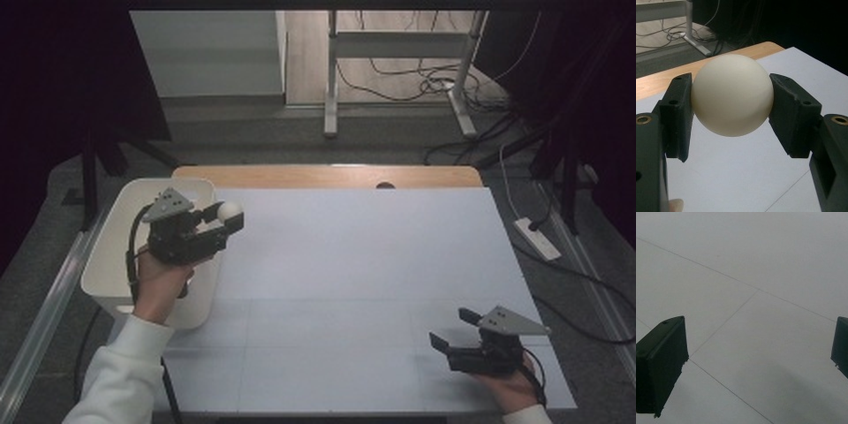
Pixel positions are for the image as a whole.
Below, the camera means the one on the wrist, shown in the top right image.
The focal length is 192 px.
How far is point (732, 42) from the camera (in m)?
2.020
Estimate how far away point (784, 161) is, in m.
0.324
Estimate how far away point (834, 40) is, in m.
1.202
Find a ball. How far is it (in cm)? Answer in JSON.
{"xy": [732, 94], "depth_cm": 9.7}
